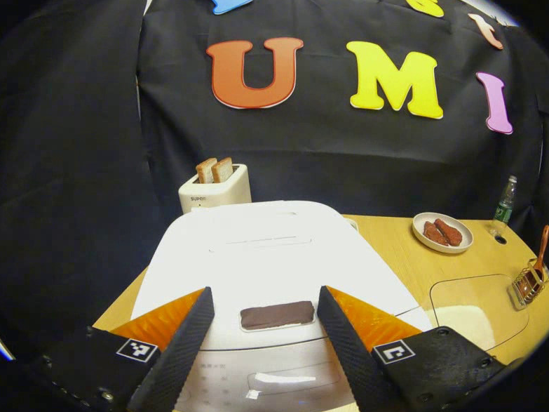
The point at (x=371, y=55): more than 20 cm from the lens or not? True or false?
true
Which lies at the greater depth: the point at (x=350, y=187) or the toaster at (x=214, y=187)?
point at (x=350, y=187)
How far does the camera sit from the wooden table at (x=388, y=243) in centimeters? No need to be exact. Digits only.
49
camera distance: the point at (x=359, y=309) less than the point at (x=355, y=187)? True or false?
true
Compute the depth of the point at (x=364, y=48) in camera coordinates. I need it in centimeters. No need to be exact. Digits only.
48
